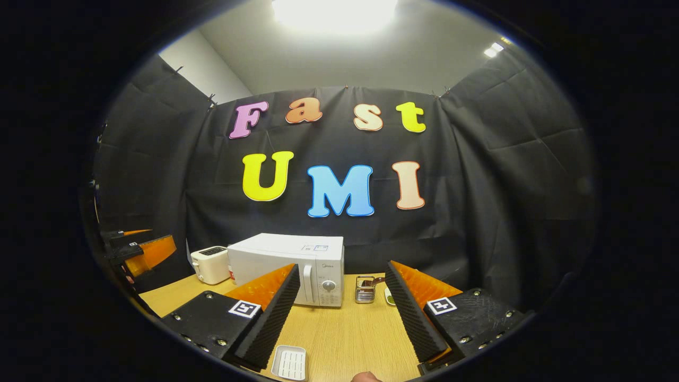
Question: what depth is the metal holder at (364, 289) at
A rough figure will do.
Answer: 515 mm

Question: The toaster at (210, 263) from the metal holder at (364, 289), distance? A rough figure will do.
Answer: 645 mm

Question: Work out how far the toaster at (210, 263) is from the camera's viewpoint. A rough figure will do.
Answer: 515 mm

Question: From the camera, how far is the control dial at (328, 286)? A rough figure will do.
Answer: 455 mm

